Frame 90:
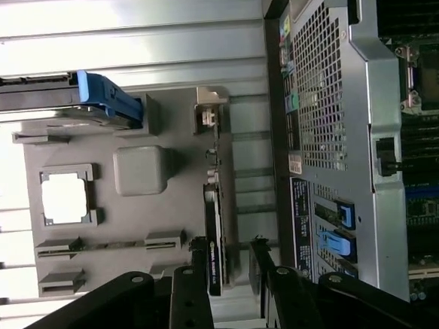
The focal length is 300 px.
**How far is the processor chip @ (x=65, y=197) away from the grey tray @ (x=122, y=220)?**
6.0 cm

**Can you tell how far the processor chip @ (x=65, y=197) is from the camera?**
29.0 cm

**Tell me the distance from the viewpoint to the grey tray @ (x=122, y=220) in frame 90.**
30.6 cm

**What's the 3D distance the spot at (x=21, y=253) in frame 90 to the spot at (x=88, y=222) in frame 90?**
9.5 cm

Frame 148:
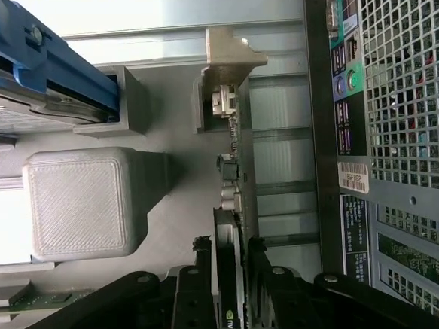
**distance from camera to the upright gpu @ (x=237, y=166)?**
14.5 cm

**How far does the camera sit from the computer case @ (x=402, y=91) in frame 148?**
13.5 cm

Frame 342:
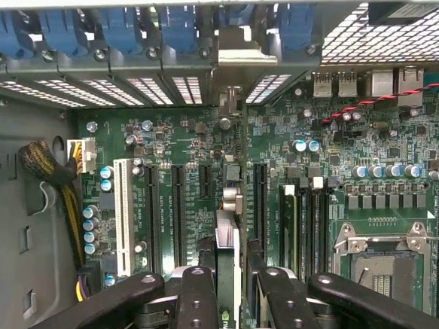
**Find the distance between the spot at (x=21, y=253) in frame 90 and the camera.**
31.5 cm

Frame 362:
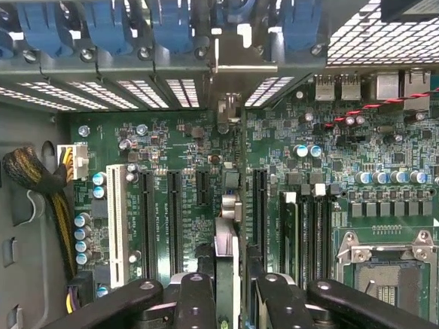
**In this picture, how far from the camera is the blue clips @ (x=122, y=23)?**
9.0 cm

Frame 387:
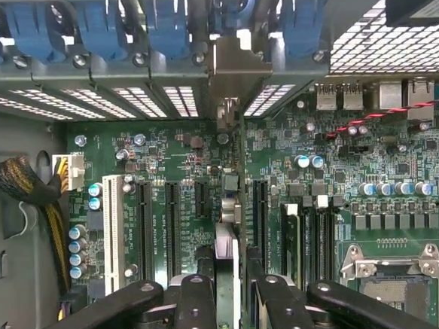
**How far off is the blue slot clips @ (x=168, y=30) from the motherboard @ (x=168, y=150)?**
12.7 cm

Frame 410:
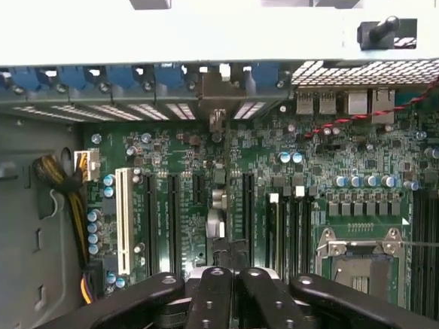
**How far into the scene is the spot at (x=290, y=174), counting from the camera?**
24.8 cm

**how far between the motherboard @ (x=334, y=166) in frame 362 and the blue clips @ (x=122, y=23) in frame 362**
17.5 cm

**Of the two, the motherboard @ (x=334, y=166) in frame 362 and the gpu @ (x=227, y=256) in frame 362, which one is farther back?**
The motherboard

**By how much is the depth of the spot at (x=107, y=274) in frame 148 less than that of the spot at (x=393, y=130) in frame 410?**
3.7 cm

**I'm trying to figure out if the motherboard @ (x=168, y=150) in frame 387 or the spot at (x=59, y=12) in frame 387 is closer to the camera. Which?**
The spot at (x=59, y=12) in frame 387

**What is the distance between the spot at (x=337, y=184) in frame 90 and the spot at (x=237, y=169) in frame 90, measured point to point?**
13.7 cm

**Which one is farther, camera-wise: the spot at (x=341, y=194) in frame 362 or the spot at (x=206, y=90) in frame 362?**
The spot at (x=341, y=194) in frame 362

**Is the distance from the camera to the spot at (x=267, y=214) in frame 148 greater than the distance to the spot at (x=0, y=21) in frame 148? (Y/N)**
Y

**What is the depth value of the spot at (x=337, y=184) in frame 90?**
19.4 cm

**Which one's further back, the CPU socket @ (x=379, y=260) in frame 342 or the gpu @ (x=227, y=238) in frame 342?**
The CPU socket

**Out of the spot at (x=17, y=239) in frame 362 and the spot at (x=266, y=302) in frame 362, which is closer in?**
The spot at (x=266, y=302) in frame 362

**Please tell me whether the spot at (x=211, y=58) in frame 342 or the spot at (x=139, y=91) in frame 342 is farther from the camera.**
The spot at (x=139, y=91) in frame 342

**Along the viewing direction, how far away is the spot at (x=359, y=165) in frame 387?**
21.2 cm

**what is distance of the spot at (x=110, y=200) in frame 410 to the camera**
24.1 cm

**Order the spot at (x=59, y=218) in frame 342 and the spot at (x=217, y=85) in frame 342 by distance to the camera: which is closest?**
The spot at (x=217, y=85) in frame 342

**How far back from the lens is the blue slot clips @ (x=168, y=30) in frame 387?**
8.6 cm

